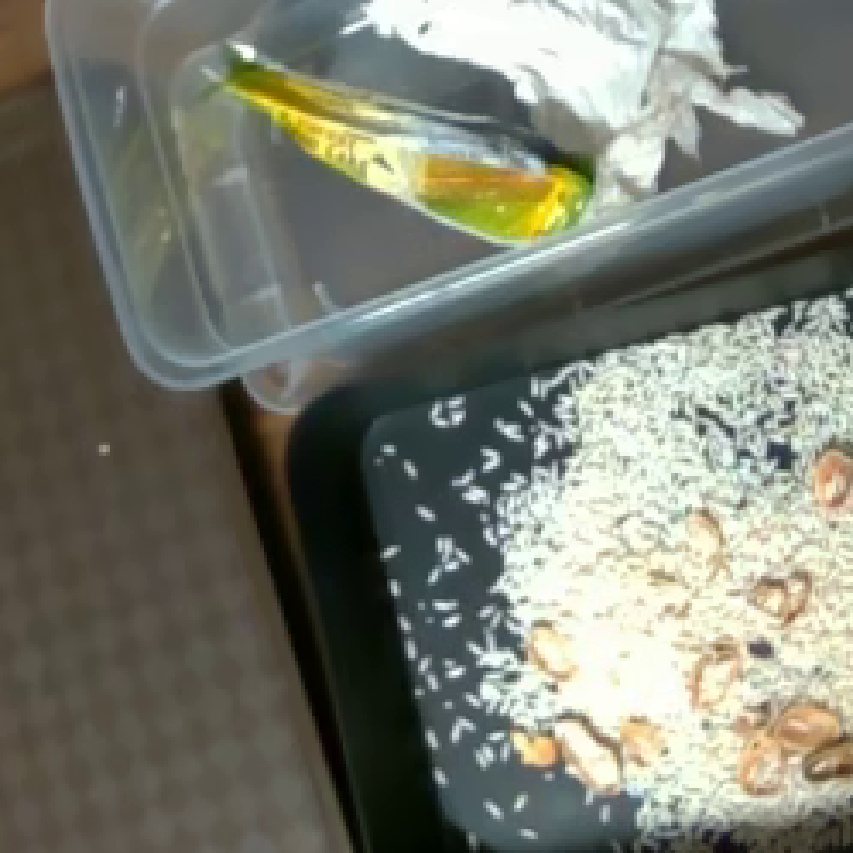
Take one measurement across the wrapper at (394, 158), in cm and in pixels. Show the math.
Actual size ≈ 3.2 cm
Edges: (384, 193), (411, 105)
Size in pixels = √((411 - 384)² + (193 - 105)²) = 92 px
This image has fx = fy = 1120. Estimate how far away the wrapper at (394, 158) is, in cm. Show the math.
Depth = focal length × actual size / size in pixels = 1120 × 3.2 / 92 = 39.0 cm
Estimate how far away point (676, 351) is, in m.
0.363
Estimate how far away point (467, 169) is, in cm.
36.1
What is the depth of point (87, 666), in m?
0.410
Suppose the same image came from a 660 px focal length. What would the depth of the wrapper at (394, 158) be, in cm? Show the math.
Depth = focal length × actual size / size in pixels = 660 × 3.2 / 92 = 23.0 cm
